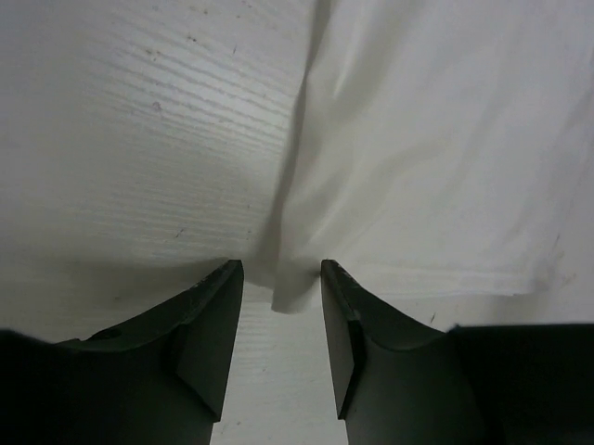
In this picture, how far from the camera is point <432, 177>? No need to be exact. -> Somewhere near 8 in.
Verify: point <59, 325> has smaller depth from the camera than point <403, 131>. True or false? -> True.
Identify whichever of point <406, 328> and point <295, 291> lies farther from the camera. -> Farther: point <295, 291>
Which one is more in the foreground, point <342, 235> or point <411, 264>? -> Point <342, 235> is closer to the camera.
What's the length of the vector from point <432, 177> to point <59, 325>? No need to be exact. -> The distance is about 8 in.
